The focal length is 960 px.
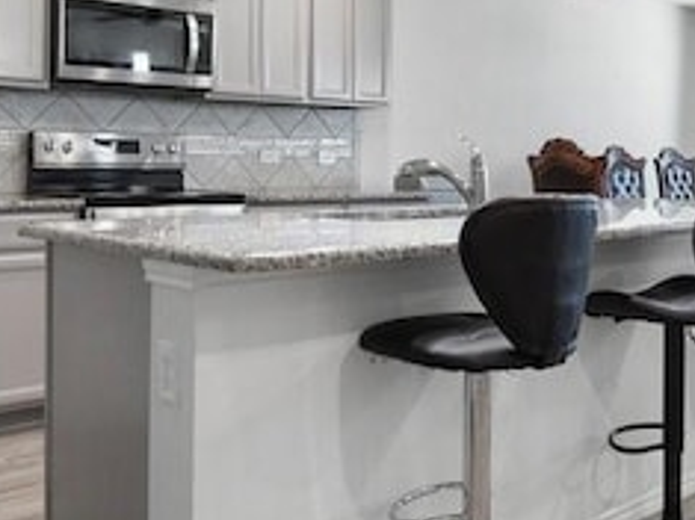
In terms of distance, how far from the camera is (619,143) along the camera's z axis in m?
7.66

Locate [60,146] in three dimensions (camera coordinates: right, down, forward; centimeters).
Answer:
(-132, -54, 451)

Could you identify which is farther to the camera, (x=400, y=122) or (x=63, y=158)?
(x=400, y=122)

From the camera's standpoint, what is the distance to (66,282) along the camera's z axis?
2383mm

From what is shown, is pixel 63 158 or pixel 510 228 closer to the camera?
pixel 510 228

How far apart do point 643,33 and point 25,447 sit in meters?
6.03

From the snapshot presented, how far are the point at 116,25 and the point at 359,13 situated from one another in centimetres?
153

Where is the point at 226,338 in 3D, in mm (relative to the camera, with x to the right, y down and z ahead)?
(-233, 147, 1925)

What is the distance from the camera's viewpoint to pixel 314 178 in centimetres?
566

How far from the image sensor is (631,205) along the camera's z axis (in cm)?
369

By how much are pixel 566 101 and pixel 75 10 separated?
13.7 ft

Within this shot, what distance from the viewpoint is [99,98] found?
4.70 meters

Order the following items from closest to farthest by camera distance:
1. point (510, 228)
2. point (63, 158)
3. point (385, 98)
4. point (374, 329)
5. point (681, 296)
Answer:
1. point (510, 228)
2. point (374, 329)
3. point (681, 296)
4. point (63, 158)
5. point (385, 98)

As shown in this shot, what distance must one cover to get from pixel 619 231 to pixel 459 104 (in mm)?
4028

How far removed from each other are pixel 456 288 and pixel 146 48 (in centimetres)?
259

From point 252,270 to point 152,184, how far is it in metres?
3.24

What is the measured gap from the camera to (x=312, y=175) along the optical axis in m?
5.64

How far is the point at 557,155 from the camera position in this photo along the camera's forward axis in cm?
584

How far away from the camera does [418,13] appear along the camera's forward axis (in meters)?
6.15

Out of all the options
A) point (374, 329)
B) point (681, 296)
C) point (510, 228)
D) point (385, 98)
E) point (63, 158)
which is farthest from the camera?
point (385, 98)

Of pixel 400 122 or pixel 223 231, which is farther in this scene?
pixel 400 122

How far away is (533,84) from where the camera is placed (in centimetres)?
695

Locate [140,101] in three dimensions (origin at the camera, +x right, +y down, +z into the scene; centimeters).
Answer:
(-102, -80, 482)
